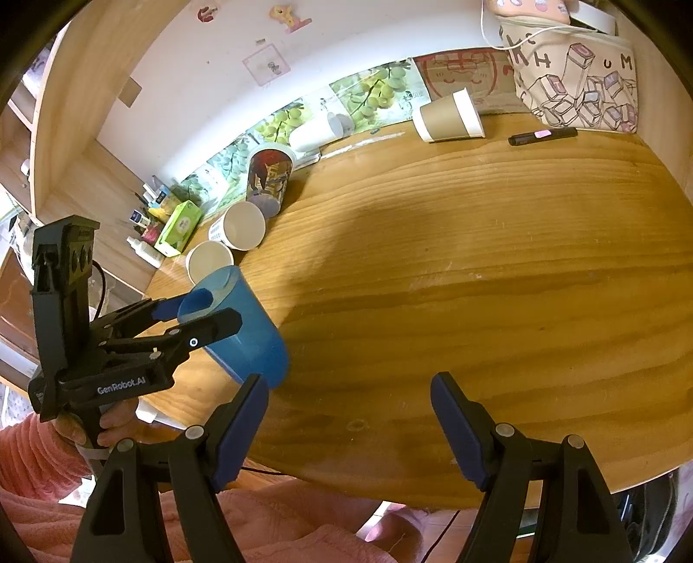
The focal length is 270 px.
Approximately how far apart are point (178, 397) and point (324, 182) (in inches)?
15.11

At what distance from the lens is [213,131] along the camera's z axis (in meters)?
0.44

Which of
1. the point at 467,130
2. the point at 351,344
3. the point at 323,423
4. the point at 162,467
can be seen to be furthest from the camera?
the point at 467,130

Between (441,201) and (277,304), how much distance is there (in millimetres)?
210

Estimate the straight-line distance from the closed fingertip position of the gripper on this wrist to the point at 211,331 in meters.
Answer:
0.09

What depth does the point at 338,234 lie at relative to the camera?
11.73 inches

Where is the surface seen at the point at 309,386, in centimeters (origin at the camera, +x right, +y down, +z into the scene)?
(-3.6, 7.1, 22.7)

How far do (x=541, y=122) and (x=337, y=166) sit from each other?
32.3cm

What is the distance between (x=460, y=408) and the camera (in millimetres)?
84

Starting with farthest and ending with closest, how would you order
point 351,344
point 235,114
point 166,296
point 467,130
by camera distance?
point 166,296 → point 235,114 → point 467,130 → point 351,344

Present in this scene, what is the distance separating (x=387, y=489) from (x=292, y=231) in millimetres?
316

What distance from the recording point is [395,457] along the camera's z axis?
0.548 ft

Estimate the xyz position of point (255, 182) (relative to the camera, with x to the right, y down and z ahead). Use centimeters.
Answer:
(-14.1, -18.2, 34.9)

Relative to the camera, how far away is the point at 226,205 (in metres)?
0.53

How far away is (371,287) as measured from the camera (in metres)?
0.24

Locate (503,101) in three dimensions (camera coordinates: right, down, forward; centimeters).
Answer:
(24.8, -33.1, 28.5)

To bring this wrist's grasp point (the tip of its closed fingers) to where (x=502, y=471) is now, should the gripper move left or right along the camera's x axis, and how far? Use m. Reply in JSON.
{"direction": "right", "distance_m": 0.040}

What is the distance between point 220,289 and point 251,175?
0.27 meters

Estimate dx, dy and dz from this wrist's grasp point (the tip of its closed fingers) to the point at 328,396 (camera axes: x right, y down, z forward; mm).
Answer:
(-19, 40, 85)

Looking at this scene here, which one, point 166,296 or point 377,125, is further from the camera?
point 166,296

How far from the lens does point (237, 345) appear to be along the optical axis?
17.2 cm

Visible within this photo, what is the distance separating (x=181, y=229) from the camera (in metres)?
0.53

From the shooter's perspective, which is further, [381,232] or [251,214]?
[251,214]

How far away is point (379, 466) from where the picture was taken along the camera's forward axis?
0.17 meters

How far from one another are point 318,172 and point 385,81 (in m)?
0.21

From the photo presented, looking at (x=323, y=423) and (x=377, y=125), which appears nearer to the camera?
(x=323, y=423)

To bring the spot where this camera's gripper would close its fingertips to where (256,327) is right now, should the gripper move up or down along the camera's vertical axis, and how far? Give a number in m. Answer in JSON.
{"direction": "up", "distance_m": 0.021}
